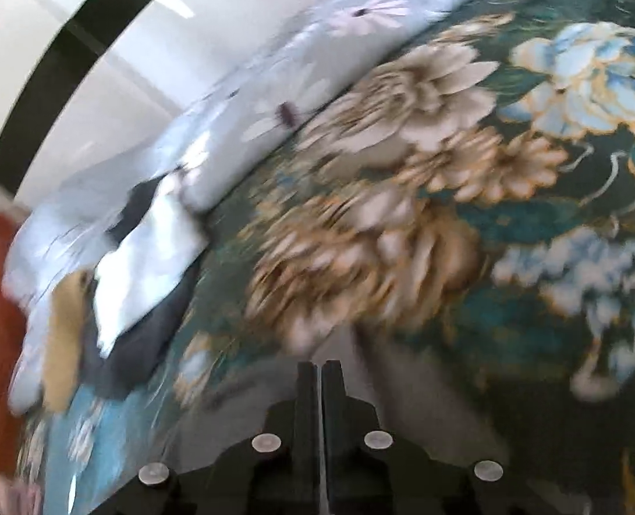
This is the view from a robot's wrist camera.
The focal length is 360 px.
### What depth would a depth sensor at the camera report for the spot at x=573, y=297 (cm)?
~15.3cm.

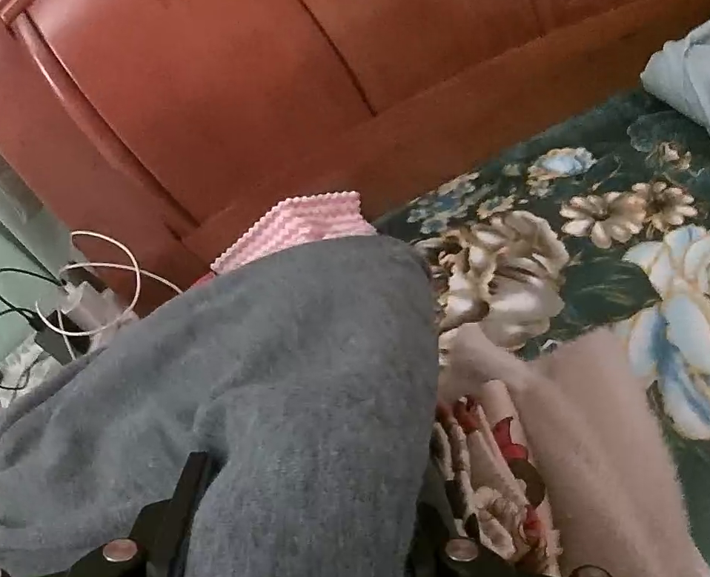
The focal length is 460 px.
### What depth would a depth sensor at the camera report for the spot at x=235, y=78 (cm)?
~44.8cm.

